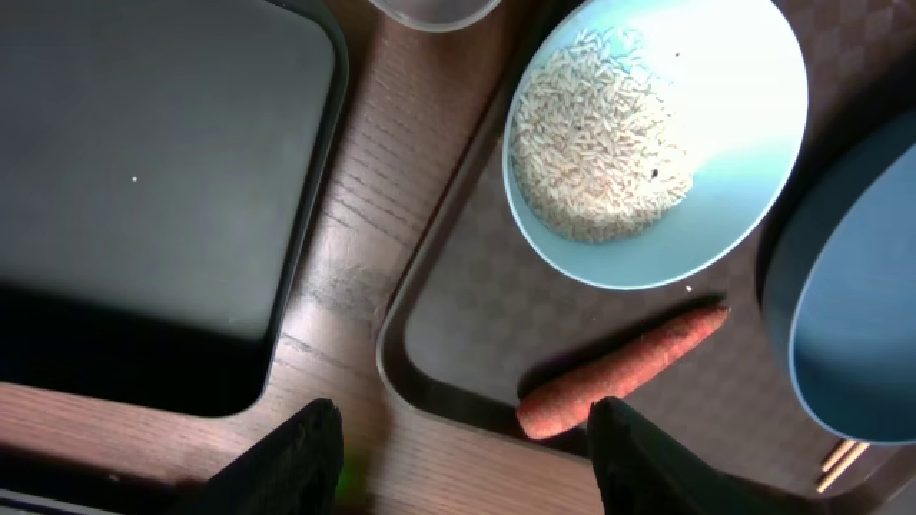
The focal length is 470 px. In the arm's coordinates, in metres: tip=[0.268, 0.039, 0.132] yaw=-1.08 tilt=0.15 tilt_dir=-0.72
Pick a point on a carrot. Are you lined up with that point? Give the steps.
Carrot: pixel (551, 412)
Spot straight below the gripper: (419, 210)
Error right in the picture ≈ 0.068 m
Error up in the picture ≈ -0.108 m
Picture right, in the arm's axes = (cos(yaw), sin(yaw)) = (cos(-1.08), sin(-1.08)) = (0.471, -0.882)
Picture up, in the arm's axes = (-sin(yaw), cos(yaw)) = (0.882, 0.471)
Move = error right × picture right + error up × picture up = 0.068 × (0.471, -0.882) + (-0.108) × (0.882, 0.471) = (-0.063, -0.111) m
Goal = tip + move = (0.268, 0.039) + (-0.063, -0.111) = (0.205, -0.072) m
Distance to move = √((-0.063)² + (-0.111)²) = 0.128 m
Lined up (within 0.02 m)? 0.128 ≥ 0.02, so no
